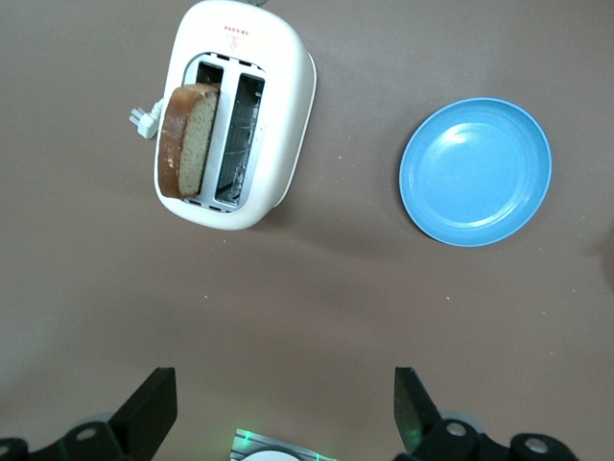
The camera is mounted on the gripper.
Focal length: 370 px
Q: I want the one farther from the camera, the blue plate located at (474, 170) or the toaster located at (278, 58). Answer in a sentence.
A: Between the blue plate located at (474, 170) and the toaster located at (278, 58), the one lying at greater depth is the blue plate.
Q: How about the blue plate located at (474, 170), does it exceed 40 centimetres across?
A: nope
Q: How long would a straight line from the toaster located at (278, 58) to the blue plate located at (474, 170) be? Answer in a sentence.
A: Measured point to point, the toaster located at (278, 58) and the blue plate located at (474, 170) are 31.1 centimetres apart.
